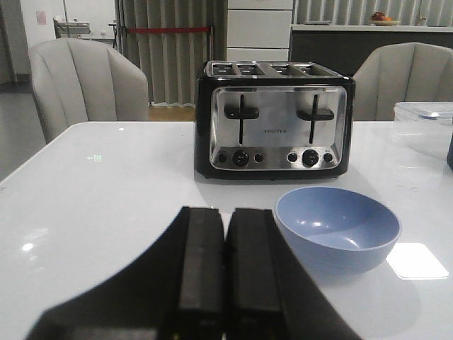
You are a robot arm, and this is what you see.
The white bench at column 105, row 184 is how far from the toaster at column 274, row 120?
29.6 cm
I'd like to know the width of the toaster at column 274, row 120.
24.9 cm
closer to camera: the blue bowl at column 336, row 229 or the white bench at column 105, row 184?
the blue bowl
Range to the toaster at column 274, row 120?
55.2 cm
